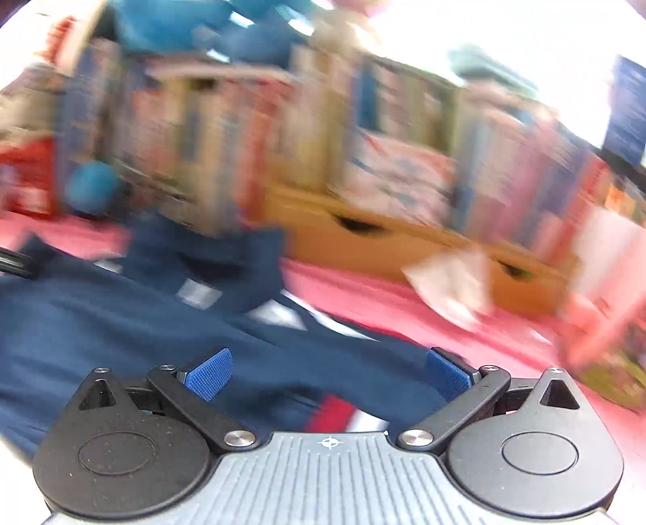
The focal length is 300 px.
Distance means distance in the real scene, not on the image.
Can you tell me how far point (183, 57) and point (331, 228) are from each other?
0.322 m

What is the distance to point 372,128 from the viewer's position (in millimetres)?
374

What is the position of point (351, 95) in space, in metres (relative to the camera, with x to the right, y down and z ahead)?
(0.030, -0.245, 0.356)

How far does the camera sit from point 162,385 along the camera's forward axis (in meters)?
0.073

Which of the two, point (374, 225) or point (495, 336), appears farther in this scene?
point (374, 225)

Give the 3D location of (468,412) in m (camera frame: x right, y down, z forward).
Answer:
(0.034, 0.033, 0.064)

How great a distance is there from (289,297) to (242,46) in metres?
0.341

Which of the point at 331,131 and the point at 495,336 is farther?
the point at 331,131

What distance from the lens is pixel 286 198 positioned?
1.167 feet

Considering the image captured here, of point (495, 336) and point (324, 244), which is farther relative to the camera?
point (324, 244)

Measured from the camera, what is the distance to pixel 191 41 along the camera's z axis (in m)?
0.294

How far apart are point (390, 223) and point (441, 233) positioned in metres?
0.067

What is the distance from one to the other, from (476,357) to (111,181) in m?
0.497

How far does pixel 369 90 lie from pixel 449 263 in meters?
0.254

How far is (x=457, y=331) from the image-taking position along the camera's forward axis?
30.8cm

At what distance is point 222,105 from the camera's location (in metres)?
0.341

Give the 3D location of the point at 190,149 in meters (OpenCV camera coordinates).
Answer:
(-0.195, -0.179, 0.369)

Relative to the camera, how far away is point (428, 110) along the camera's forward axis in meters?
0.361

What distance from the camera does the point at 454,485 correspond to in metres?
0.041

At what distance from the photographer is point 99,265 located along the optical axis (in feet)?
0.706

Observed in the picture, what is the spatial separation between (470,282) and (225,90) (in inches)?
15.84
